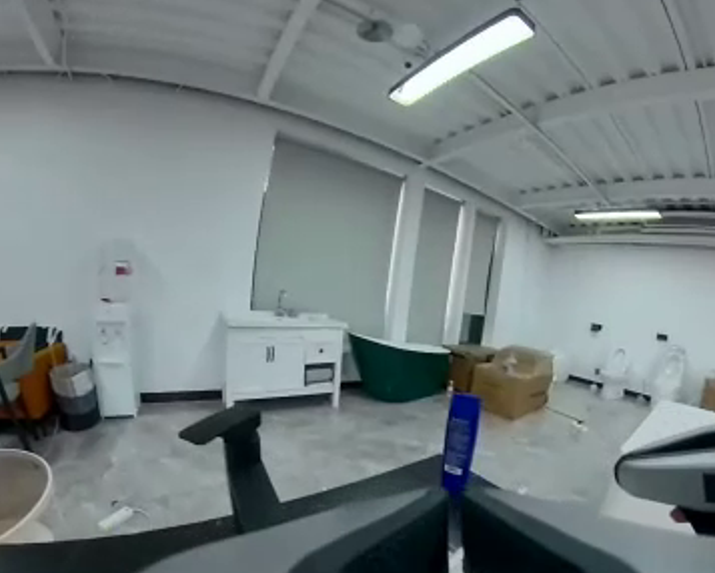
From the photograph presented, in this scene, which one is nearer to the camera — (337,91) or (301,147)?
(337,91)

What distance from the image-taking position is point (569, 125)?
2.15m

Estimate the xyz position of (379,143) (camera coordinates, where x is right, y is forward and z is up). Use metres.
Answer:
(0.169, 3.068, 1.462)

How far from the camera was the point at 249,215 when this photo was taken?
9.069ft

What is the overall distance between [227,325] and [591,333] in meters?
5.03

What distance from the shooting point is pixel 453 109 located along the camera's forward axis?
251.8cm

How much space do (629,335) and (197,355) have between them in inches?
217.83

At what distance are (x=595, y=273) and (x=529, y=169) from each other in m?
2.38

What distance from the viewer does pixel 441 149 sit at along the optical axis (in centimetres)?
311.7

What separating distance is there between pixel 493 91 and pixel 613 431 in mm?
3218

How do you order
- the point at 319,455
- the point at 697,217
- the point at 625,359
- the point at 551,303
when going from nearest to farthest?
the point at 319,455
the point at 697,217
the point at 625,359
the point at 551,303

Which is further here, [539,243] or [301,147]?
[539,243]

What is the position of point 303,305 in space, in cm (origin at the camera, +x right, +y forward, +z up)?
(-53.0, 306.0, -17.9)

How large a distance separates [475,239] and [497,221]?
59.1cm

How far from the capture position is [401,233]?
11.431 ft

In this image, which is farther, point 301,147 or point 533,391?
point 301,147

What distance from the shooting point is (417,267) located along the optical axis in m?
3.65

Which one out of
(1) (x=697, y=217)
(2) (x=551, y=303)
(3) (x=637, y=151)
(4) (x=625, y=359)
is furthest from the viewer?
(2) (x=551, y=303)

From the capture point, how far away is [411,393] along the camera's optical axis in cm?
286.6

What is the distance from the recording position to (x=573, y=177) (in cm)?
298.8

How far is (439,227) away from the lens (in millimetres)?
3774

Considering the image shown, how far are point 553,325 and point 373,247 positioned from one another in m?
3.60

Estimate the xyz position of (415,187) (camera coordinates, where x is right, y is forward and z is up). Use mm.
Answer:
(635, 3521, 1177)
